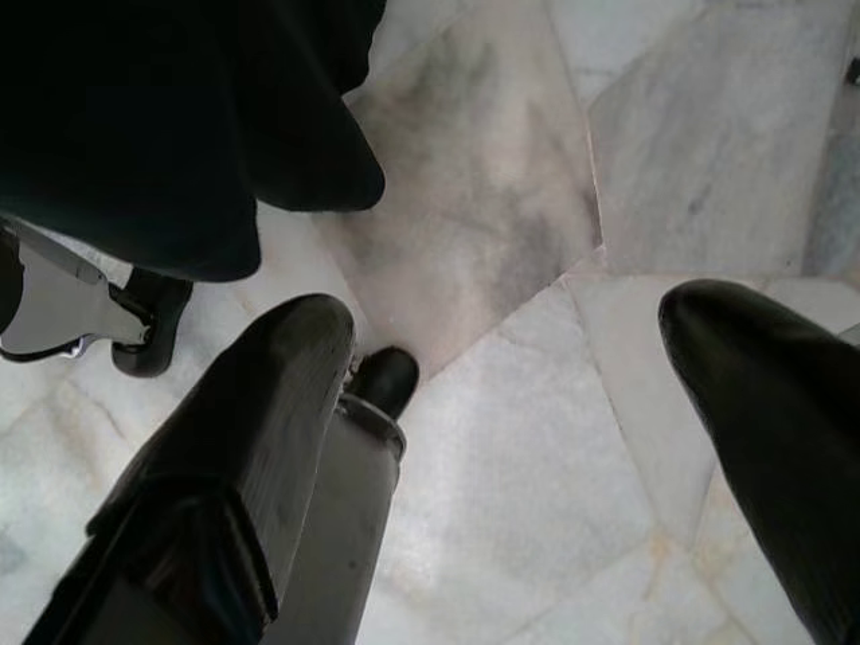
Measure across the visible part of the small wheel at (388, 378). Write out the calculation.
Physical span ≈ 6.8 cm
Opposite edges: (362, 363), (413, 393)
Span in the image = √((413 - 362)² + (393 - 363)²) = 59 px
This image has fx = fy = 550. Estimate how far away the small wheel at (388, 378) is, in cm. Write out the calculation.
Distance = focal length · physical span / span in the image = 550 · 6.8 / 59 = 63.4 cm
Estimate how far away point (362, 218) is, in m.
0.639
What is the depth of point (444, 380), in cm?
65.2
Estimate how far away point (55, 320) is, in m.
0.431
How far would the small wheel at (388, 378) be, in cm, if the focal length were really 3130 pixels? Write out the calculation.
Distance = focal length · physical span / span in the image = 3130 · 6.8 / 59 = 360.7 cm
